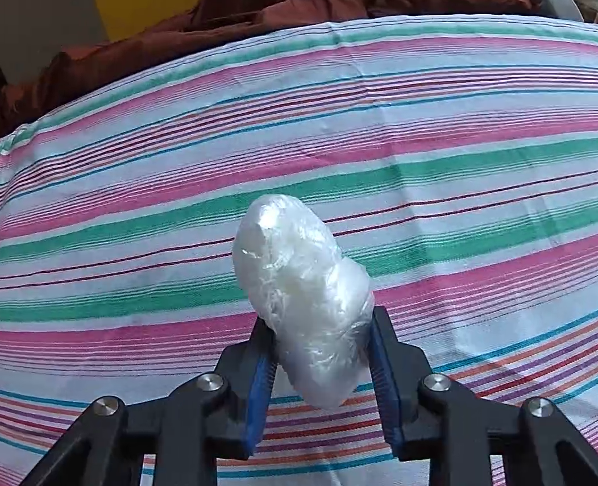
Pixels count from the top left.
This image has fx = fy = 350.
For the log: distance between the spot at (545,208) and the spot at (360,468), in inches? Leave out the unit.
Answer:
6.0
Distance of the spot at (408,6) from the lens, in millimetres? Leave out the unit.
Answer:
364
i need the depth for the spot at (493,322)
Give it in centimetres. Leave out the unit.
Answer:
13.1
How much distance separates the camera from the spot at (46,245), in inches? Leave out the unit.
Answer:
7.4
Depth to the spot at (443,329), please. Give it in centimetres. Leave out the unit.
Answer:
13.4
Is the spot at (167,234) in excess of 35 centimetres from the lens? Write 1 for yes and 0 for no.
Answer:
0
